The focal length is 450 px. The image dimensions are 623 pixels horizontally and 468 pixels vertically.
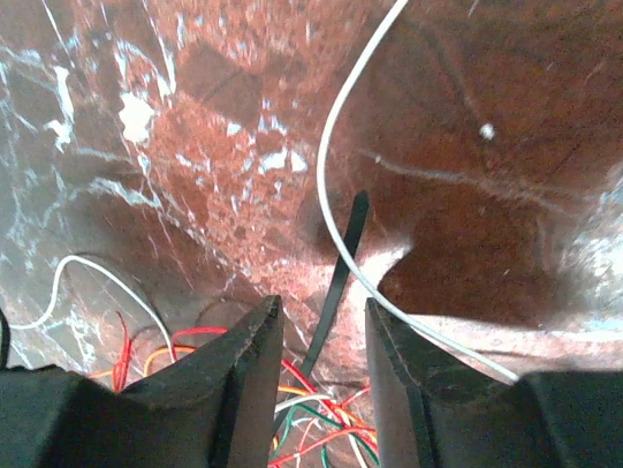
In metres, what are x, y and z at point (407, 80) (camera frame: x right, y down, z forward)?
(0.024, -0.038, 0.112)

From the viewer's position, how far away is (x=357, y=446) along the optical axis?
0.219 feet

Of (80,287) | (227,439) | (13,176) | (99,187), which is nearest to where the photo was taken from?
(227,439)

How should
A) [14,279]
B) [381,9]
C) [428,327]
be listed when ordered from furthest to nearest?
[14,279] → [428,327] → [381,9]

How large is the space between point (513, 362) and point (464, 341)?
0.015 m

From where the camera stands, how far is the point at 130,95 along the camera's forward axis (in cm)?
16.5

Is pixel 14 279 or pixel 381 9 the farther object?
pixel 14 279

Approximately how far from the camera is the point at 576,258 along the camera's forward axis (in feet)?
0.363

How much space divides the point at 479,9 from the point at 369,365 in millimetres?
79

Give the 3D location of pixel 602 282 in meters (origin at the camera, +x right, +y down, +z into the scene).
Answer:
(0.073, 0.012, 0.110)

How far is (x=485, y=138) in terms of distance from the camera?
0.109 m

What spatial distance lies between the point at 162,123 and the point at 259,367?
0.331 feet

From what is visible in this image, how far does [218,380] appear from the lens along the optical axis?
3.04 inches

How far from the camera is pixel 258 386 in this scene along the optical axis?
0.103 metres

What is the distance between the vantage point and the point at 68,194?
8.68 inches

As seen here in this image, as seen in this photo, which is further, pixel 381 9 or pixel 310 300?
pixel 310 300

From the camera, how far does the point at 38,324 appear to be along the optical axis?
32.9cm

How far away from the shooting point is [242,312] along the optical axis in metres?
0.194

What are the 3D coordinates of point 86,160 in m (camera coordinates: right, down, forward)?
(-0.097, -0.031, 0.199)

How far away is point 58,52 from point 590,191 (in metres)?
0.185

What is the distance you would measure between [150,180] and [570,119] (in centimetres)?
14.8

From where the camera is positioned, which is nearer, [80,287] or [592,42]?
[592,42]

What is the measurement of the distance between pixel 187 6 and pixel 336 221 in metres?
0.077
